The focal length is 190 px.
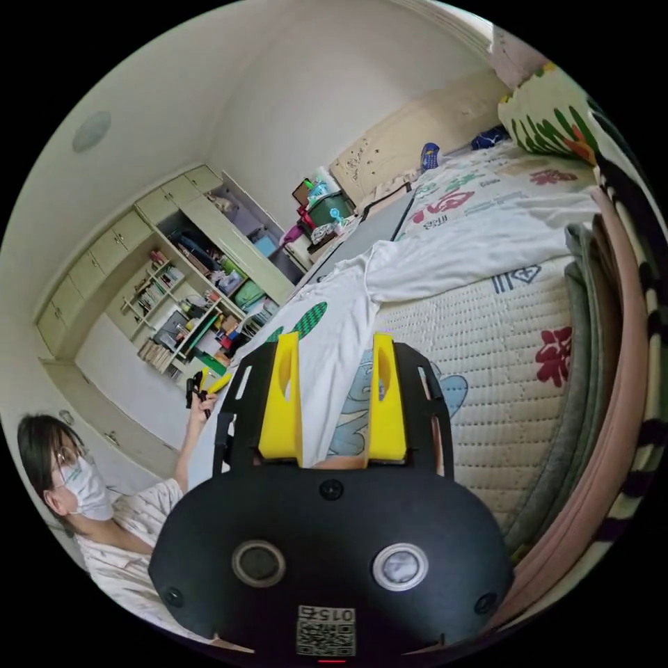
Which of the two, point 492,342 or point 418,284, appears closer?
point 492,342

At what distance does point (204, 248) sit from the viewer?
3057mm

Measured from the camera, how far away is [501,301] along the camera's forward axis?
19.2 cm

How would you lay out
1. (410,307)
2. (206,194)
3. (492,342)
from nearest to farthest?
(492,342) < (410,307) < (206,194)

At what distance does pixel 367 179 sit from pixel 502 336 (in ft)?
9.604

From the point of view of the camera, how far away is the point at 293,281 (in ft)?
13.507

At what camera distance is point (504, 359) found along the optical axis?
5.99 inches

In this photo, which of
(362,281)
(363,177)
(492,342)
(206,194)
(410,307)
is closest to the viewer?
(492,342)

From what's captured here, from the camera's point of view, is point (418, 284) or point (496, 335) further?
point (418, 284)

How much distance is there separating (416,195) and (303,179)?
2546 millimetres

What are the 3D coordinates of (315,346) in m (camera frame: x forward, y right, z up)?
(0.437, -0.040, -0.015)

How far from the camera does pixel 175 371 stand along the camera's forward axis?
2.652 metres

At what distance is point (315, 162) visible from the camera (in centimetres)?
228.5

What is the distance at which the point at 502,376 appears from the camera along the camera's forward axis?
145 millimetres

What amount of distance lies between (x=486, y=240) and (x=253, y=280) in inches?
148.25

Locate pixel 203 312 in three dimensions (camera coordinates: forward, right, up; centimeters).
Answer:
(310.4, -237.6, 48.2)

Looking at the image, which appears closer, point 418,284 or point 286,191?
point 418,284

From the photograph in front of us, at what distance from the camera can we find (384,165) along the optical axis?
1878 mm

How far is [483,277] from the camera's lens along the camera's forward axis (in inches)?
9.18

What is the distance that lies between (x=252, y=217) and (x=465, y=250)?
4.587 metres

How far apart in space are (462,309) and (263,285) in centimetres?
379.5

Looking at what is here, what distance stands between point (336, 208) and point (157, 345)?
3.447 meters

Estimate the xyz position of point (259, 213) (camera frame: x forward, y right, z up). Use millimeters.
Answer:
(3376, -1527, 2583)
